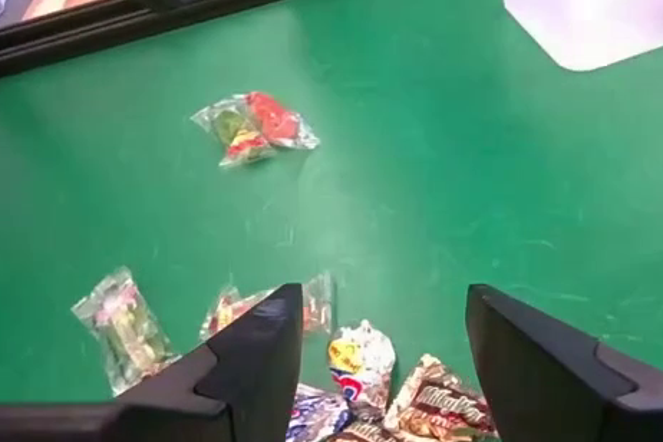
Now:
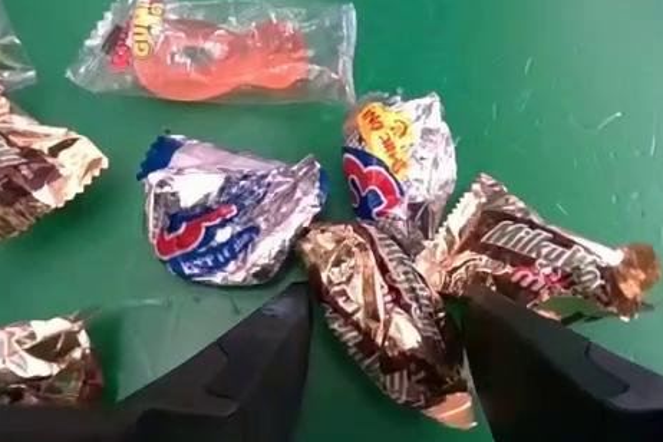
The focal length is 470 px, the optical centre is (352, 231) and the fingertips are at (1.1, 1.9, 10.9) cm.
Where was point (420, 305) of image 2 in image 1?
out of view
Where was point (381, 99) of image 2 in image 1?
[339, 334]
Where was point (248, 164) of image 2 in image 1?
[306, 389]
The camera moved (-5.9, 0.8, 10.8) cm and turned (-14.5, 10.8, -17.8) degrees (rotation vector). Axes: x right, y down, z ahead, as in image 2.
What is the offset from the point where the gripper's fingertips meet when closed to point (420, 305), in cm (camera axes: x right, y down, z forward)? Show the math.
Match in image 1: out of view, so can't triangulate
Depth by eye: about 9.5 cm
Right of the camera = (x - centre x) * depth / focal length = (420 - 352) * 9.5 / 470 = 1.4 cm
Down from the camera = (y - centre y) * depth / focal length = (305 - 231) * 9.5 / 470 = 1.5 cm
Offset = (right, down, depth) - fingertips = (1.4, 1.5, 9.5) - (1.1, 1.9, 10.9) = (0.3, -0.4, -1.4) cm
Would closing now pinch that exact spot? yes
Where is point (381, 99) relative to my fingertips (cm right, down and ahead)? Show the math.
Match in image 1: (339, 334)
Lens distortion: small
Corrected for the turn = (339, 334) rotated by (14.5, -10.8, 17.8) degrees = (238, 193)
Parallax in x = 238 - 381 = -143 px
Pixels from centre = 238 - 352 = -114 px
Depth = (focal length * move right - pixels from centre * move ahead) / parallax = (470 * (-5.9) - (-114) * 10.8) / (-143) = (-2773 - (-1231.2)) / (-143) = -1541.8 / (-143) = 10.8 cm
Right of the camera = (x - centre x) * depth / focal length = (381 - 352) * 10.8 / 470 = 0.7 cm
Down from the camera = (y - centre y) * depth / focal length = (99 - 231) * 10.8 / 470 = -3.0 cm
Offset = (right, down, depth) - fingertips = (0.7, -3.0, 10.8) - (1.1, 1.9, 10.9) = (-0.4, -4.9, -0.1) cm
Would closing now pinch that exact spot? no
